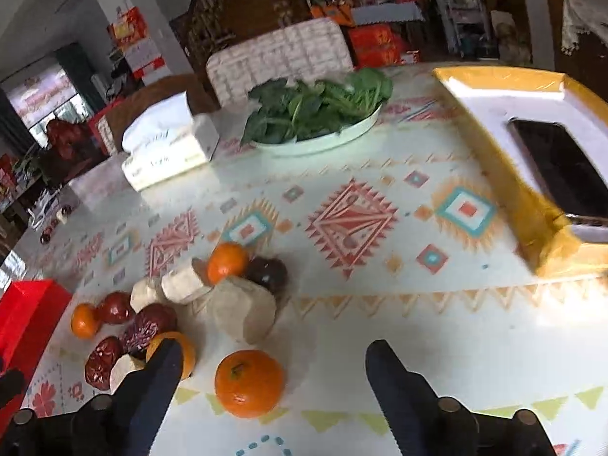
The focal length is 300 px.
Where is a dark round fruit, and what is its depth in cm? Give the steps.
Location: (271, 273)
Edges: (250, 261), (287, 284)
Size in the image = √((287 - 250)² + (284 - 261)²) = 44 px
Real size ≈ 2.8 cm
Distance = focal length × real size / size in the image = 300 × 2.8 / 44 = 19.1 cm
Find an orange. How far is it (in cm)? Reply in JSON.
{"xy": [249, 380], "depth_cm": 13.4}
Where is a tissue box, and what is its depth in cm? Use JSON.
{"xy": [157, 161], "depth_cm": 39.2}
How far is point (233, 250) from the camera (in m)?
0.202
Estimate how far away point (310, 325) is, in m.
0.175
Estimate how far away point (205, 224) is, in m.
0.293
